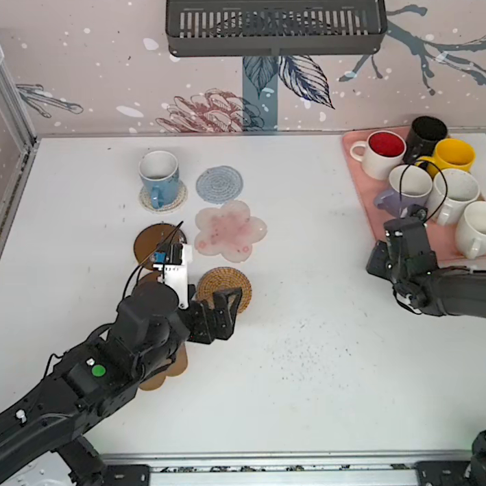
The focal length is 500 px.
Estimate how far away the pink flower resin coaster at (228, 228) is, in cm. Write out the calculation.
Opposite edges: (195, 220), (262, 237)
Physical size ≈ 14.8 cm
Size in the image = sqrt((262 - 195)^2 + (237 - 220)^2) = 69 px
Depth = focal length * physical size / size in the image = 500 * 14.8 / 69 = 107.2 cm
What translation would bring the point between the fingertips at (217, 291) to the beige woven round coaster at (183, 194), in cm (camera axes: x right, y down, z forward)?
-9.1, -14.4, 32.4
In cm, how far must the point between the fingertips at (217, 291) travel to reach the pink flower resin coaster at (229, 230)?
26.7
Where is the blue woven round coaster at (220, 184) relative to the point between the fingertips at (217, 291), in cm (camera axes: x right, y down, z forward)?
-0.8, -16.7, 33.2
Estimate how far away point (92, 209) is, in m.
1.094
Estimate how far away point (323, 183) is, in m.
1.127
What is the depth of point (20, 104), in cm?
120.8
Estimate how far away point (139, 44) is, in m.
1.086
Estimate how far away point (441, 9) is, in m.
1.028
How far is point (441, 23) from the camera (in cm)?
105.4
